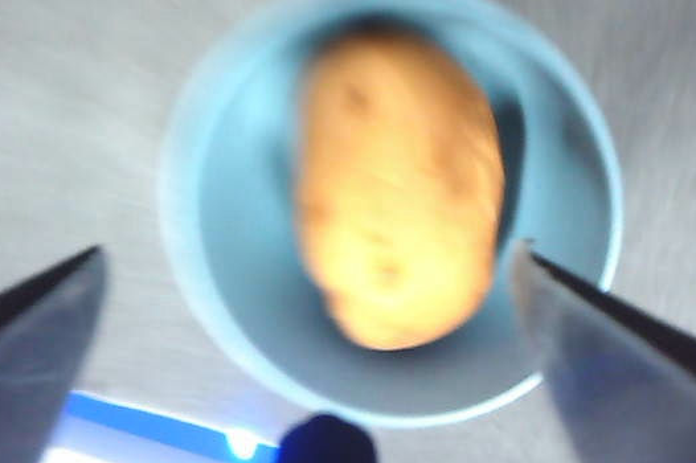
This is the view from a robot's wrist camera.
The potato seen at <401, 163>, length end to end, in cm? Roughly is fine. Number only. 9
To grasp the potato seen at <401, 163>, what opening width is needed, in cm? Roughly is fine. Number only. 6
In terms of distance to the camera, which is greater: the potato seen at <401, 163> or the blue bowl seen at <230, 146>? blue bowl
